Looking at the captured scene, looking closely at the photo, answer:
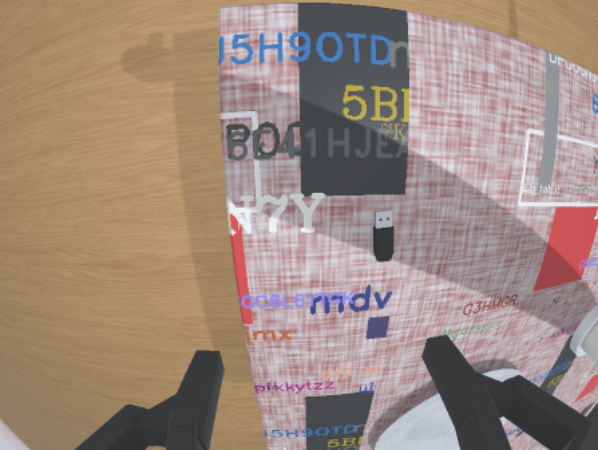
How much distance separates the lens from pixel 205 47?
0.882 metres

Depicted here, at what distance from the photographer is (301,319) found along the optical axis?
0.234 metres

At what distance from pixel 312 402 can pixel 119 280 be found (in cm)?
125.0

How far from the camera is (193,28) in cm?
85.3

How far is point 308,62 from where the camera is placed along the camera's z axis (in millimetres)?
167

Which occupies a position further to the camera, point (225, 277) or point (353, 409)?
point (225, 277)

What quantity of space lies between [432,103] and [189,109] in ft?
3.207

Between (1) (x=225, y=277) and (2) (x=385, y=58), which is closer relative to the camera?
(2) (x=385, y=58)

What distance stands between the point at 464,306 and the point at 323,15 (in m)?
0.265

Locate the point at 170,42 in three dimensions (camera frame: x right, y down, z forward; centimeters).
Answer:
(-46.7, -66.0, 86.3)

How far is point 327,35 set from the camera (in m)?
0.161

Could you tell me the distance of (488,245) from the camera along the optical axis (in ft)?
0.717

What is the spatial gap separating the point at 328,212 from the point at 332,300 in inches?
2.89

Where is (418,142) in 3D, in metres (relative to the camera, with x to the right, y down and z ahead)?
(0.082, -0.057, 0.187)

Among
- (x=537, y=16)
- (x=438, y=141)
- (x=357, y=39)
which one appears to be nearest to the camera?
(x=357, y=39)

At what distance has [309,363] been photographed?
25.3 cm

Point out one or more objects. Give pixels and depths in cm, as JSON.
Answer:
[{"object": "USB stick", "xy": [383, 236], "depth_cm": 19.9}, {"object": "plate", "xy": [426, 431], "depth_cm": 31.6}]

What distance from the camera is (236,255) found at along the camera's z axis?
0.211 meters
